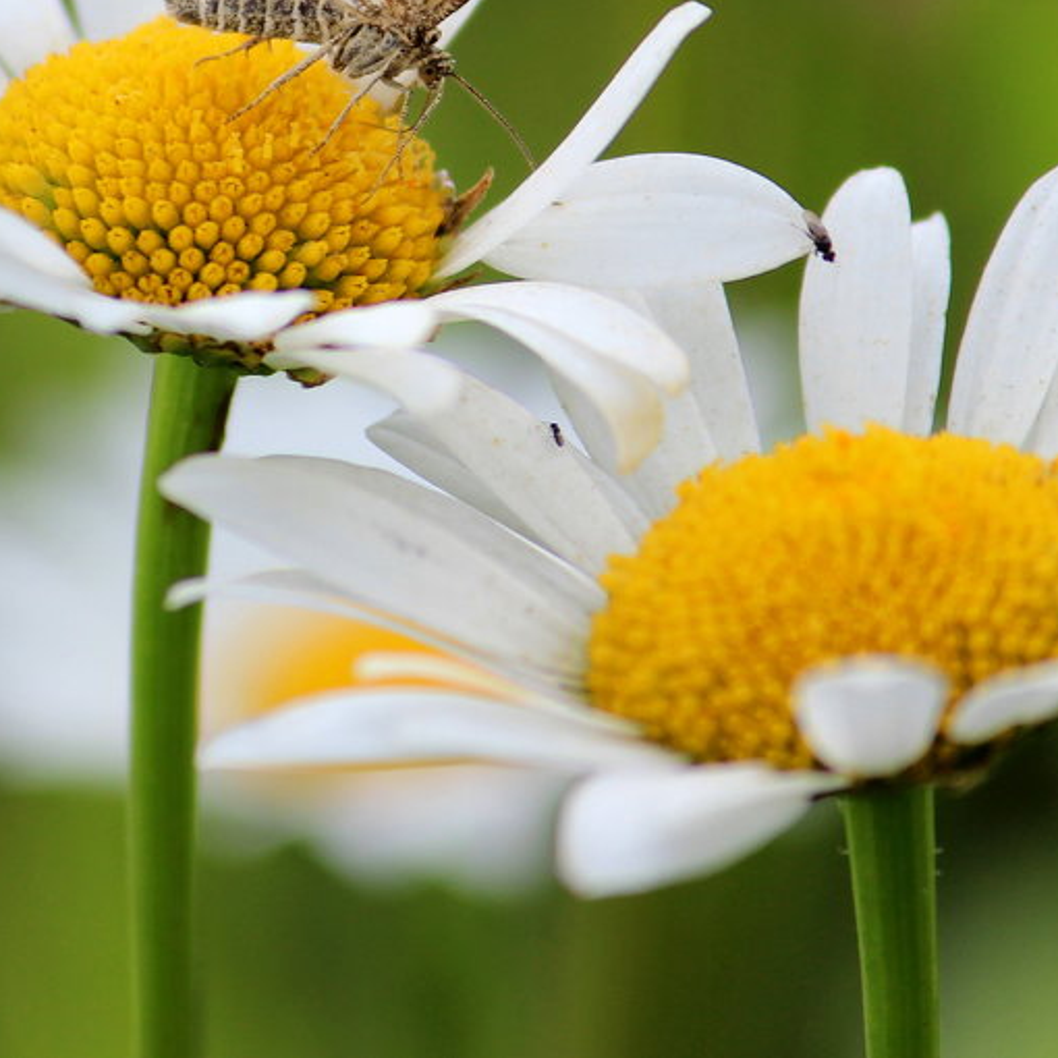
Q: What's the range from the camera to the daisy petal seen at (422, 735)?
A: Roughly 0.119 metres
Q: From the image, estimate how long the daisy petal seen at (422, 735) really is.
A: Roughly 0.014 metres
